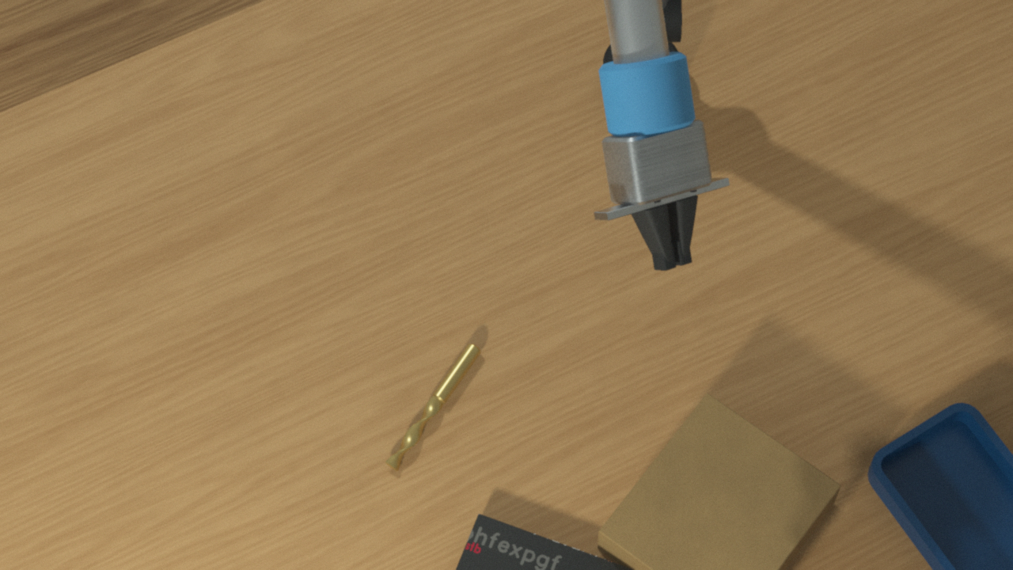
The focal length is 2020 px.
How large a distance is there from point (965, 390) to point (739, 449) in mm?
208

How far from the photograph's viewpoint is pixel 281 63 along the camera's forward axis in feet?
5.907

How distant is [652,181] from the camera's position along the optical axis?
4.613 ft

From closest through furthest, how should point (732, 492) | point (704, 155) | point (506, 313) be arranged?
point (704, 155) < point (732, 492) < point (506, 313)

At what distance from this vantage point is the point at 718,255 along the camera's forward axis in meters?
1.711

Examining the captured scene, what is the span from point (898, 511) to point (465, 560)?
344mm

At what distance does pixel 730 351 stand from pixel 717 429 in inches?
3.91

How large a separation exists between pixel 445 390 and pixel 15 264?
1.281 feet

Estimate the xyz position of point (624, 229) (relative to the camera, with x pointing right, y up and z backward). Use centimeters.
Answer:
(10.1, 4.8, -172.4)

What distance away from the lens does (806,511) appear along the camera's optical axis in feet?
5.145

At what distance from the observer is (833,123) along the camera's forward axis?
1.761 meters

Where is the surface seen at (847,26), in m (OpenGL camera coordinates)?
(0.304, 0.230, -1.801)

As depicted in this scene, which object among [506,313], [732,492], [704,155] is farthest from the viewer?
[506,313]

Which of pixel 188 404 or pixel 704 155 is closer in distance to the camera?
pixel 704 155

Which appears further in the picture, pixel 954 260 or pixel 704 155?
pixel 954 260

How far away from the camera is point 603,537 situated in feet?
5.157

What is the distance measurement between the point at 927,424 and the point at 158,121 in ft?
2.331

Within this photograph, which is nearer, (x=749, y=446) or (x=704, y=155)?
(x=704, y=155)

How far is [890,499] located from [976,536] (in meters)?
0.075

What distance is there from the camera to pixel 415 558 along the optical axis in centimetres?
160.9

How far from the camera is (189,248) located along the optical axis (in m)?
1.727

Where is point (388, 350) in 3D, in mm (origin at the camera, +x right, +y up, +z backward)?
(-98, -54, -1683)

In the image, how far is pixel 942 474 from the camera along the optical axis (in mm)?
1623
